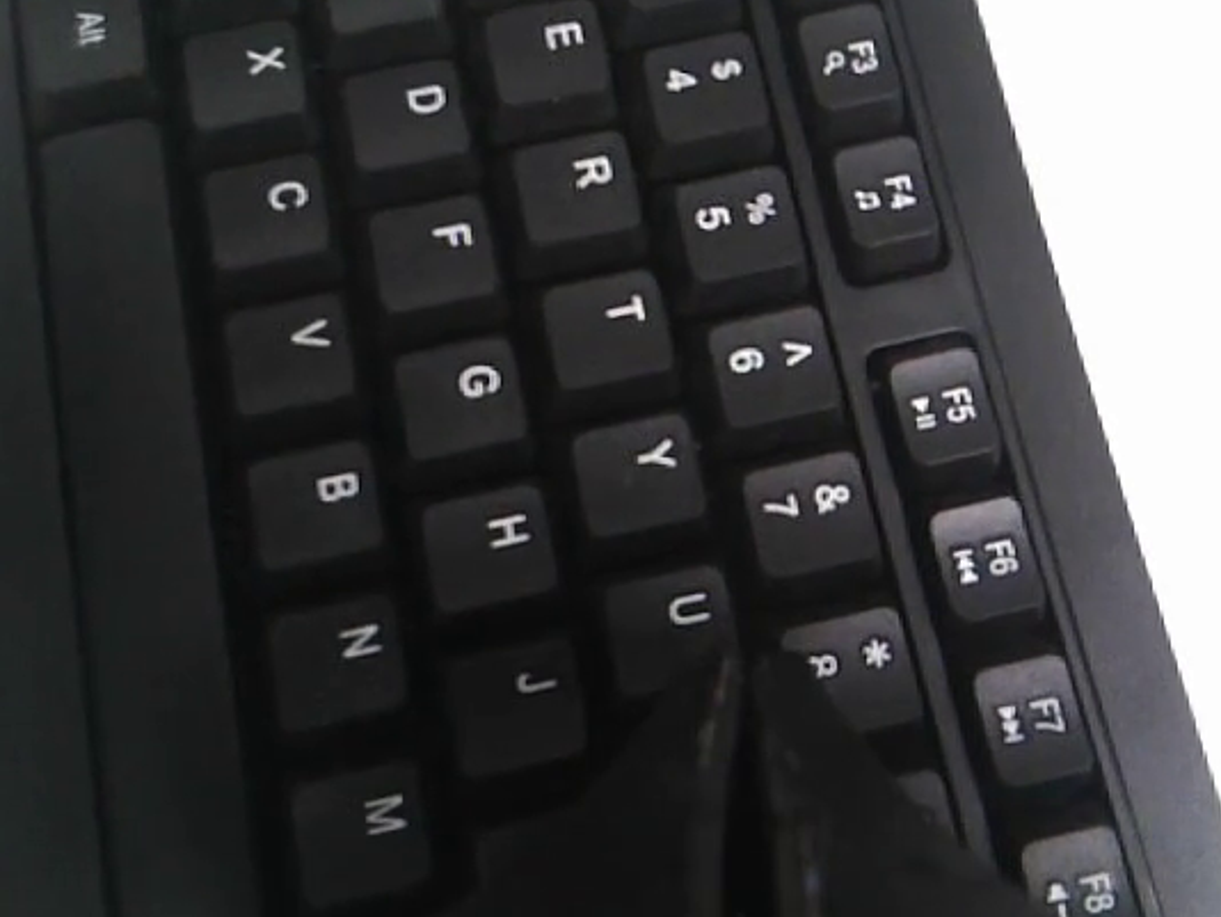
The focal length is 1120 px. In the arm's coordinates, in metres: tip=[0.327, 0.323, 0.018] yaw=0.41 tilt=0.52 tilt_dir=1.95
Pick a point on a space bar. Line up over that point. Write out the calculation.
Space bar: pixel (165, 719)
Where the gripper would land: (741, 785)
Offset right in the image ≈ -0.065 m
Offset up in the image ≈ 0.006 m
Image right, in the arm's axes = (cos(yaw), sin(yaw)) = (cos(0.41), sin(0.41)) = (0.917, 0.399)
Image up, in the arm's axes = (-sin(yaw), cos(yaw)) = (-0.399, 0.917)
Move = offset right × image right + offset up × image up = -0.065 × (0.917, 0.399) + 0.006 × (-0.399, 0.917) = (-0.062, -0.020) m
Target = tip + move = (0.327, 0.323) + (-0.062, -0.020) = (0.265, 0.303) m
Length of the move = √((-0.062)² + (-0.020)²) = 0.065 m
Lined up already (within 0.02 m)? 0.065 ≥ 0.02, so no
